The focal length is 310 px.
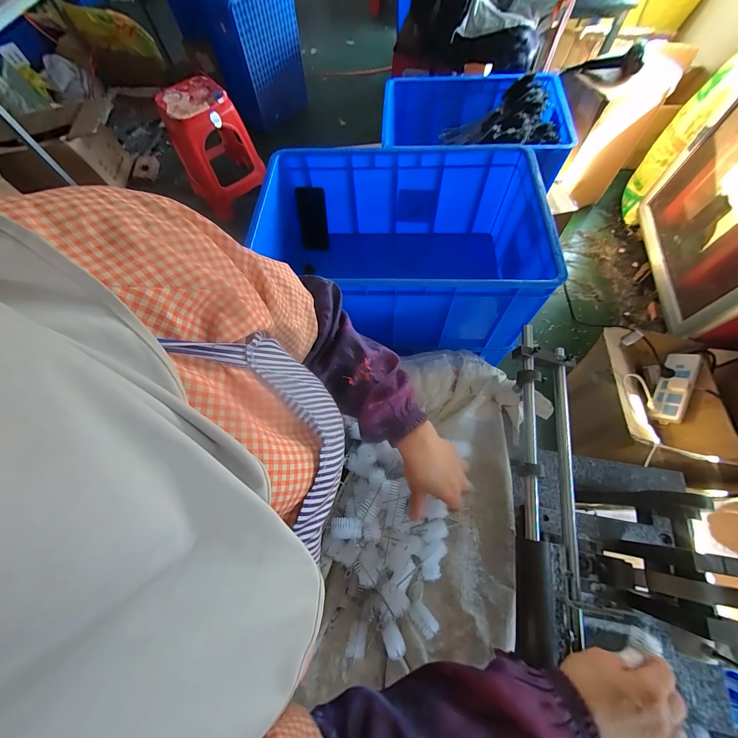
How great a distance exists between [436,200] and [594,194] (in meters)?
1.20

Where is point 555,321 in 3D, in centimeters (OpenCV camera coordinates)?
(81.8, -20.9, 136.0)

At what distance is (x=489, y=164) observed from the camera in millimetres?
753

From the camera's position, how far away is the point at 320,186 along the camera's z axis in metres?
0.84

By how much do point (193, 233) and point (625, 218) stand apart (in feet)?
6.69

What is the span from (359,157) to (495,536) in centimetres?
85.8

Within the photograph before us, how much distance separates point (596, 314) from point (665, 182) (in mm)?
569

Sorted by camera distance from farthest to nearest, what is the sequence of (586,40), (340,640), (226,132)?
1. (226,132)
2. (586,40)
3. (340,640)

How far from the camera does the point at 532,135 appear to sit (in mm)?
1023

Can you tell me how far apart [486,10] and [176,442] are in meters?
1.82

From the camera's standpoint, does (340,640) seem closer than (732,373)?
Yes

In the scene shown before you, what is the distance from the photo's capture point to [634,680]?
0.28 m

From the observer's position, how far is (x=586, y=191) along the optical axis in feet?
4.97

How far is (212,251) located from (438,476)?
32.1 cm

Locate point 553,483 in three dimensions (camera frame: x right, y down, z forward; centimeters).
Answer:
(30.4, 18.9, 51.3)

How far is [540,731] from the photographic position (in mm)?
244

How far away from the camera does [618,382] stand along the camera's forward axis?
0.94m

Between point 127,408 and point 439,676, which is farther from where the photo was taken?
point 439,676

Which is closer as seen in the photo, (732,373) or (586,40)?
(732,373)

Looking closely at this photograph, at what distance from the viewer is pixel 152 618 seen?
0.13 m

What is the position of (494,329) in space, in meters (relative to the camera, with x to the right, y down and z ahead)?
(0.279, -0.087, 0.691)

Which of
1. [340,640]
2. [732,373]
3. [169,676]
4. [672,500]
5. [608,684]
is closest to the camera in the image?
[169,676]

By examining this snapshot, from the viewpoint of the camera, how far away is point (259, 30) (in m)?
1.78
